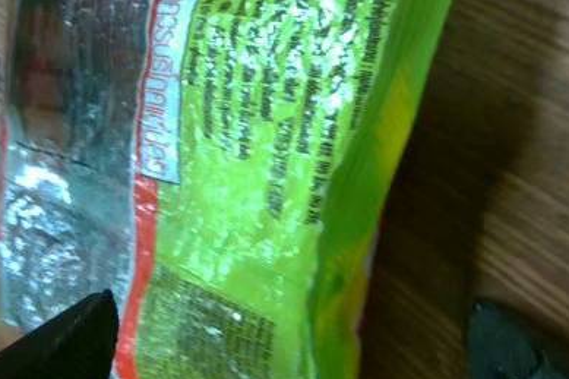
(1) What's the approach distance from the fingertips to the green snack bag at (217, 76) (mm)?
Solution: Estimated 22mm.
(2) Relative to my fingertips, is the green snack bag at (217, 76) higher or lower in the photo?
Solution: The green snack bag at (217, 76) is higher in the photo.
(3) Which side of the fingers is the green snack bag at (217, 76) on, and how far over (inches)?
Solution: 0.6in to the left, more or less.
